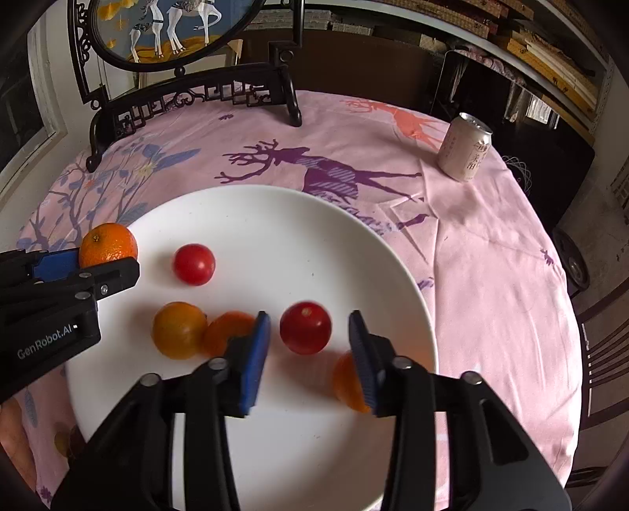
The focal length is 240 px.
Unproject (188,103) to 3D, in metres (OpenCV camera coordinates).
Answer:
(-0.212, -0.263, 0.315)

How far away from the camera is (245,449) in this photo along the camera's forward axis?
10.8 centimetres

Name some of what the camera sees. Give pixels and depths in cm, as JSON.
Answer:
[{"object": "mandarin", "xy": [108, 244], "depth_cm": 10.8}, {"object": "red tomato", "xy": [306, 327], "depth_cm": 12.1}, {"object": "small orange fruit", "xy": [226, 330], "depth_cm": 12.2}]

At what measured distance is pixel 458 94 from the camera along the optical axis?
655 millimetres

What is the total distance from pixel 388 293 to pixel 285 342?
0.248 feet

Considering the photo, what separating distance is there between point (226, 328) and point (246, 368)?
0.058m

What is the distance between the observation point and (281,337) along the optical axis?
0.413 ft

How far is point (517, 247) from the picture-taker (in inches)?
8.40

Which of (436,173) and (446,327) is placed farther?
(436,173)

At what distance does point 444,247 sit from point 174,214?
0.798 feet

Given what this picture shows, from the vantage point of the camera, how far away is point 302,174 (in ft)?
0.822

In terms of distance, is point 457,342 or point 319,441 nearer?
point 319,441

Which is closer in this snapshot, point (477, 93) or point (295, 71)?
point (477, 93)

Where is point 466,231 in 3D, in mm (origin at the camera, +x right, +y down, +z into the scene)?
(163, -27, 216)

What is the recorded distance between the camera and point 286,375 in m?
0.138

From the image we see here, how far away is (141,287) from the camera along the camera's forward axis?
15.7cm

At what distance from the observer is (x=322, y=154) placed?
28.2 cm

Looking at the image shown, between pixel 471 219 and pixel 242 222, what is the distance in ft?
0.781
